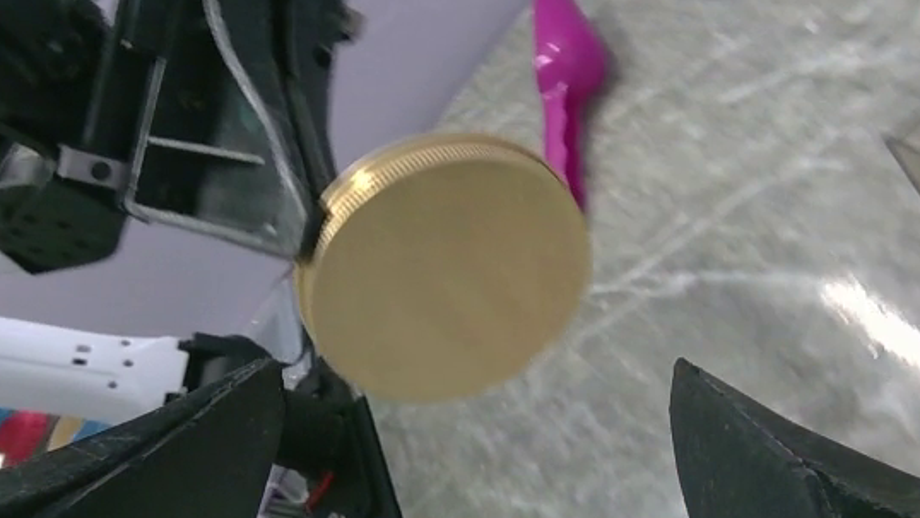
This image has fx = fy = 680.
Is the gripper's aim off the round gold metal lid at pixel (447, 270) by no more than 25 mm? yes
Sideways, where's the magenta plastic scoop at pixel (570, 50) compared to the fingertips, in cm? 5.7 right
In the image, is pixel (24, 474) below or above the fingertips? below
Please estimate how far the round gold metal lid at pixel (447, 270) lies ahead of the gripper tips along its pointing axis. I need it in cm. 3.9
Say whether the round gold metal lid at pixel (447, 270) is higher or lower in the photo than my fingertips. higher
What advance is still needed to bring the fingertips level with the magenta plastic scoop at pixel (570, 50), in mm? 381
